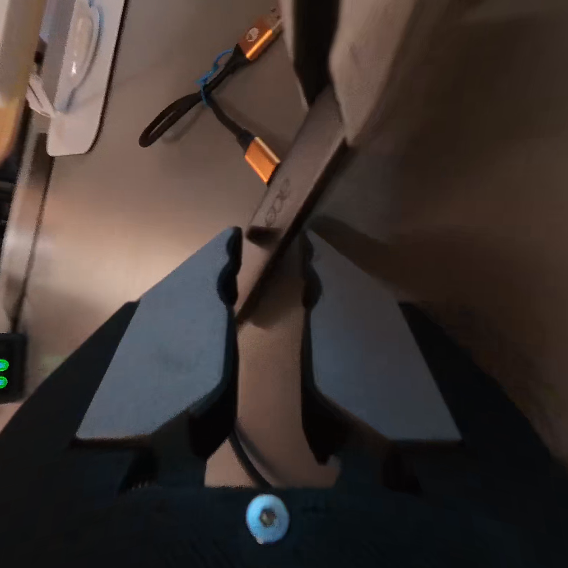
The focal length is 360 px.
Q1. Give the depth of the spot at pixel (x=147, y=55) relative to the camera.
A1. approx. 28.0 cm

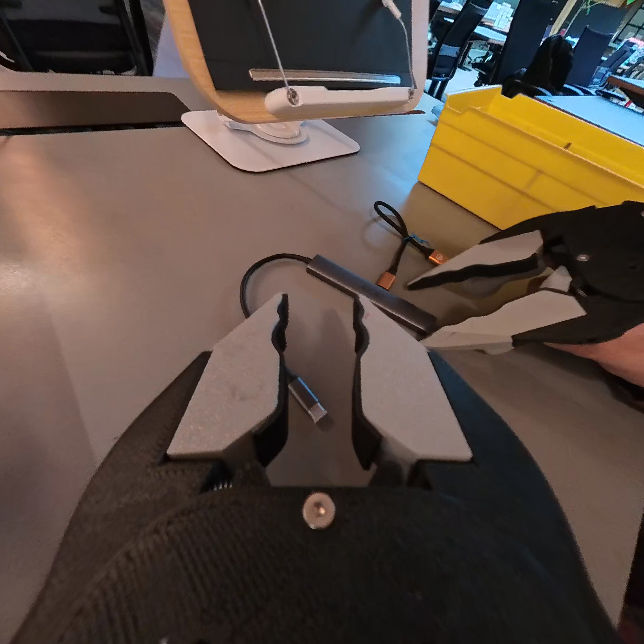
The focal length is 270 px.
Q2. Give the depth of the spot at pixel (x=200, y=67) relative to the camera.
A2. approx. 20.5 cm

